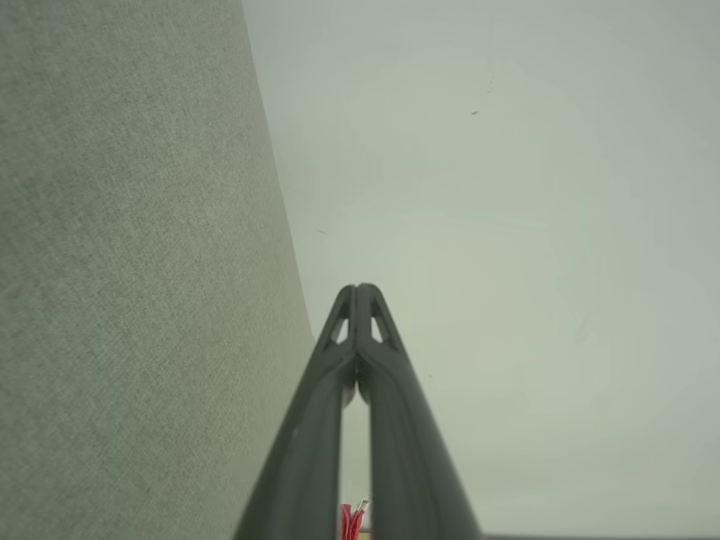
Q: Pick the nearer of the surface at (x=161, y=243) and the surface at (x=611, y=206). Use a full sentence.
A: Of the surface at (x=161, y=243) and the surface at (x=611, y=206), the one in front from the camera's view is the surface at (x=161, y=243).
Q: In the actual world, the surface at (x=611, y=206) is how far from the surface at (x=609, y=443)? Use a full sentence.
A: Measured in 3D, the distance from the surface at (x=611, y=206) to the surface at (x=609, y=443) is 50.9 centimeters.
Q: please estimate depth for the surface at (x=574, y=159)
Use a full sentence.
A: From where the picture was taken, the surface at (x=574, y=159) is about 51.1 centimeters away.
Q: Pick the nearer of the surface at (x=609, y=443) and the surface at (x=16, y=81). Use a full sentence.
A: Out of the surface at (x=609, y=443) and the surface at (x=16, y=81), closest to the camera is the surface at (x=16, y=81).
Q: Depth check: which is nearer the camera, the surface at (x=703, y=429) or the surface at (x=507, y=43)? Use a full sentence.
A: For the surface at (x=703, y=429) versus the surface at (x=507, y=43), closer to the camera is the surface at (x=507, y=43).
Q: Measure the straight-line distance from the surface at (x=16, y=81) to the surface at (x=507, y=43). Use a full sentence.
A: In the real scene, the surface at (x=16, y=81) and the surface at (x=507, y=43) are separated by 52.7 centimeters, point to point.
